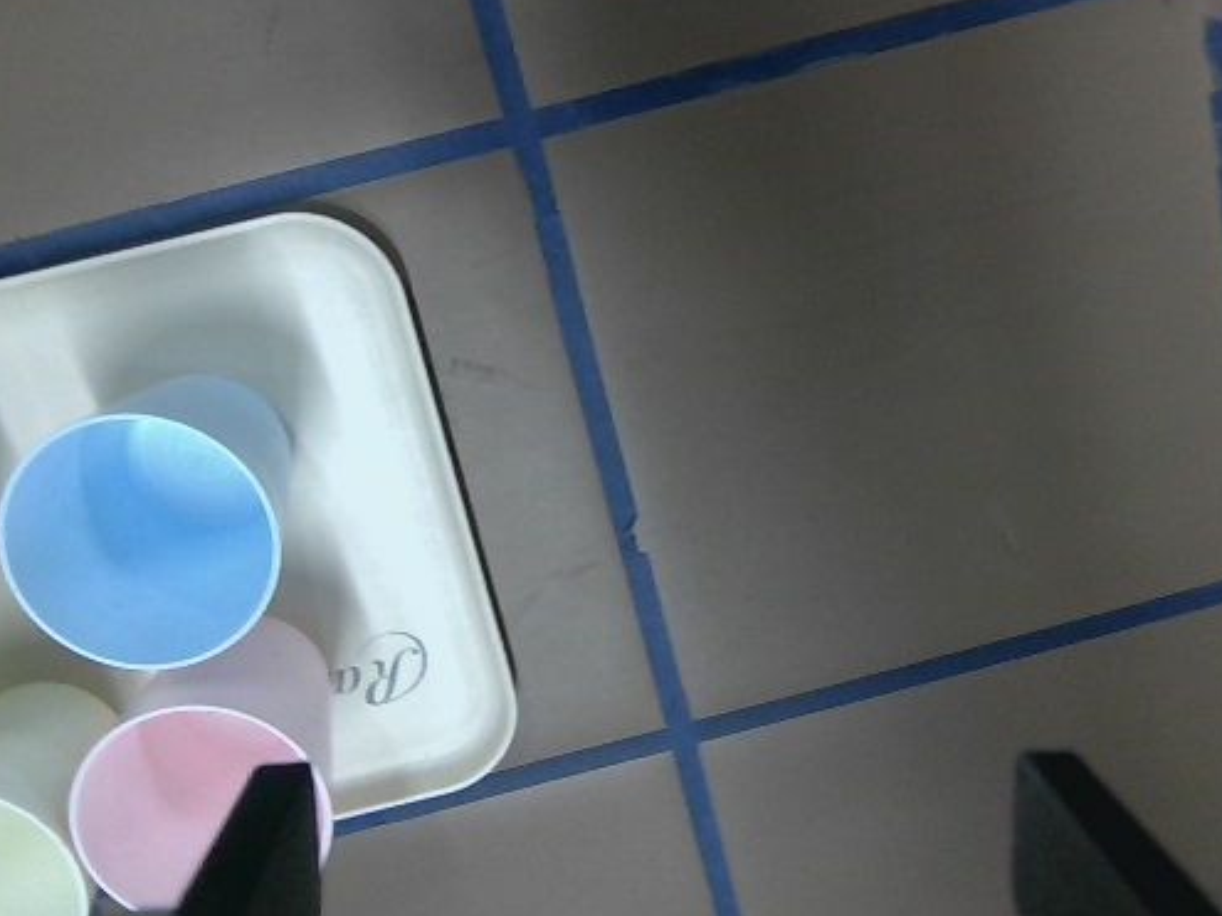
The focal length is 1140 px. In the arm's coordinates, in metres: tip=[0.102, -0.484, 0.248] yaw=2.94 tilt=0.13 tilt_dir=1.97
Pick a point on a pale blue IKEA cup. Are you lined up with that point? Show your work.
Pale blue IKEA cup: at (137, 522)
Spot straight below the gripper: (557, 381)
Offset right in the picture ≈ -0.143 m
Offset up in the picture ≈ -0.037 m
Picture right, in the arm's axes = (cos(yaw), sin(yaw)) = (cos(2.94), sin(2.94)) = (-0.980, 0.200)
Picture up, in the arm's axes = (-sin(yaw), cos(yaw)) = (-0.200, -0.980)
Move = offset right * picture right + offset up * picture up = -0.143 * (-0.980, 0.200) + (-0.037) * (-0.200, -0.980) = (0.148, 0.008) m
Target = tip + move = (0.102, -0.484) + (0.148, 0.008) = (0.250, -0.476) m
Distance to move = sqrt(0.148^2 + 0.008^2) = 0.148 m
Lined up (within 0.02 m)? 0.148 >= 0.02, so no
